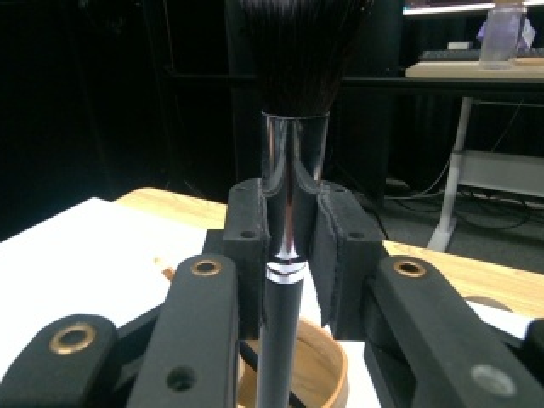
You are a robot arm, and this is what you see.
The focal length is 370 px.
[request] Which is closer: the point at x=50, y=158, the point at x=432, y=228?
[reply] point at x=50, y=158
[request] Find the depth of the point at x=294, y=167. I need it in m.
[reply] 0.09
[request] How far back from the lens is the point at x=393, y=28 in m?
[reply] 1.37
[request] Now find how far the point at x=432, y=228 is from the point at x=80, y=181. I need it in m.
[reply] 1.51
[request] Identify the one closer to the camera: the point at x=80, y=181 or the point at x=522, y=53.
[reply] point at x=522, y=53
